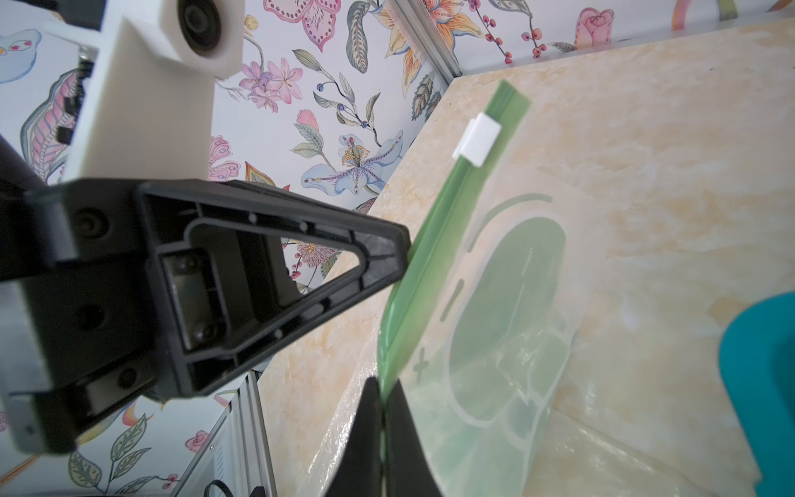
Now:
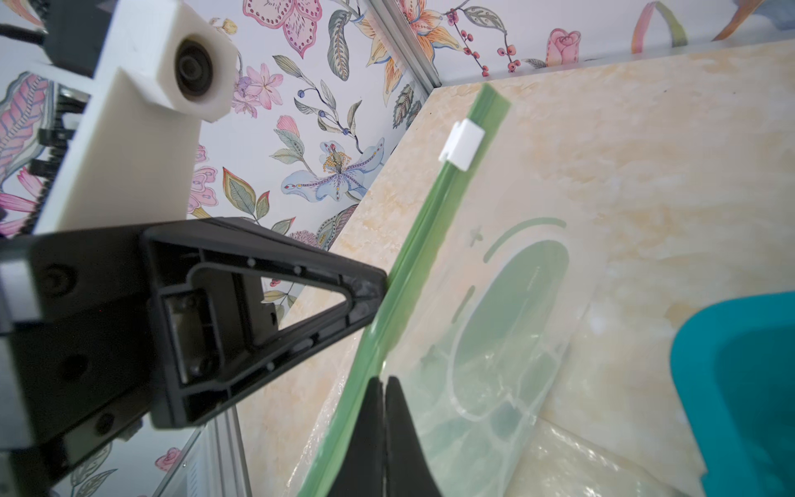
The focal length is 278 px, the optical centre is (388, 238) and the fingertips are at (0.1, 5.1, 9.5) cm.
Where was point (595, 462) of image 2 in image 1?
[627, 464]
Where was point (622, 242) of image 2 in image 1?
[660, 233]
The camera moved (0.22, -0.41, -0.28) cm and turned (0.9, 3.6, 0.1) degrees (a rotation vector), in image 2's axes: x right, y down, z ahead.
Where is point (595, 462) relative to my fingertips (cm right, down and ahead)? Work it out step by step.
In image 1: (627, 464)
Lens distortion: small
Corrected for the turn = (627, 464) rotated by (-0.9, -3.6, -0.1) degrees = (601, 459)
Shift in x = 601 - 595 = 6 px, too small to triangulate
Depth by eye: about 20.0 cm
Right of the camera: about 14.9 cm
Down from the camera: about 15.0 cm
From the fingertips = (right, down, depth) - fingertips = (14.9, 15.0, 20.0) - (0.1, 5.1, 9.5) = (14.8, 9.9, 10.5) cm
Between the fingers? no
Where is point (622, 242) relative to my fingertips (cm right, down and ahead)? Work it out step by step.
In image 1: (660, 233)
Lens distortion: small
Corrected for the turn = (660, 233) rotated by (-0.9, -3.6, -0.1) degrees = (628, 237)
Shift in x = 628 - 622 = 6 px, too small to triangulate
Depth by eye: about 25.1 cm
Right of the camera = (x - centre x) * depth / focal length = (622 - 388) * 25.1 / 278 = 21.1 cm
Down from the camera = (y - centre y) * depth / focal length = (242 - 238) * 25.1 / 278 = 0.4 cm
From the fingertips = (right, down, depth) - fingertips = (21.1, 0.4, 25.1) - (0.1, 5.1, 9.5) = (21.0, -4.7, 15.6) cm
Between the fingers? no
